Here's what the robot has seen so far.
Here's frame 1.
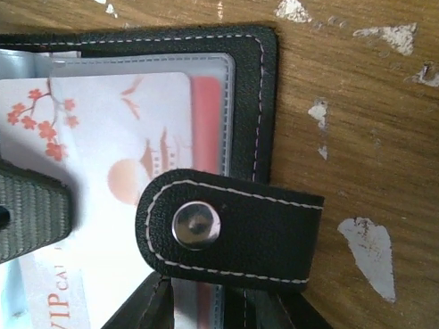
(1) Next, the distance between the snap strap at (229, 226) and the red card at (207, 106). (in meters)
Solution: 0.033
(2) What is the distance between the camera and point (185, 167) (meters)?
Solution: 0.090
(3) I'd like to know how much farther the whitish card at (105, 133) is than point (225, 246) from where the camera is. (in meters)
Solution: 0.025
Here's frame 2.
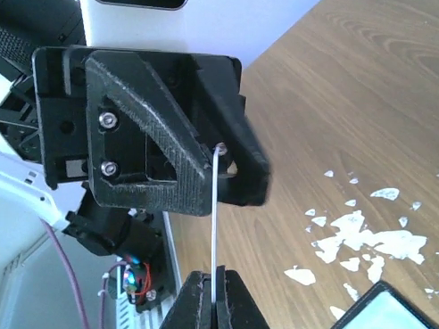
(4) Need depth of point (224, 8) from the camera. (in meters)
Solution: 0.661
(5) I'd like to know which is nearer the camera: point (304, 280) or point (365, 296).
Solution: point (365, 296)
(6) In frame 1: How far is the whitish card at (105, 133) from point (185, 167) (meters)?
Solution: 0.025
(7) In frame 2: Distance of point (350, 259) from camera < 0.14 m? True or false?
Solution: False.
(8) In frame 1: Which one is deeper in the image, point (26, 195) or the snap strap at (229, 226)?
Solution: point (26, 195)
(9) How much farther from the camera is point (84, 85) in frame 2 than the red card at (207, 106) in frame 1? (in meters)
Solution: 0.055
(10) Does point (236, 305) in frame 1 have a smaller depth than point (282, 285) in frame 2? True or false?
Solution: True.
